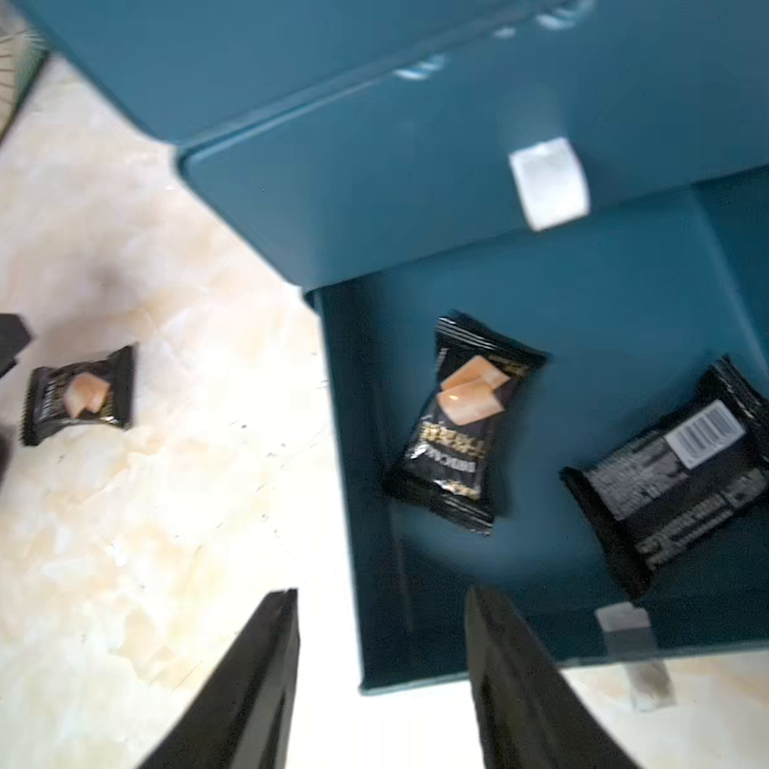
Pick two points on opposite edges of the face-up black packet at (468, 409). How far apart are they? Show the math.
Physical size ≈ 8.6 cm
Edge pixels: (434, 512), (495, 332)
Size in pixels = √((495 − 434)² + (512 − 332)²) = 190 px
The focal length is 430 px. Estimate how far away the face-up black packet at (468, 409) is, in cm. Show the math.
Depth = focal length × physical size / size in pixels = 430 × 8.6 / 190 = 19.5 cm
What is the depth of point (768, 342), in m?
0.184
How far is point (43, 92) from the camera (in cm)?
42.5
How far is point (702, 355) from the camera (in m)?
0.193
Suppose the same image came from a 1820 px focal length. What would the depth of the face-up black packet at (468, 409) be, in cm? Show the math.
Depth = focal length × physical size / size in pixels = 1820 × 8.6 / 190 = 82.4 cm
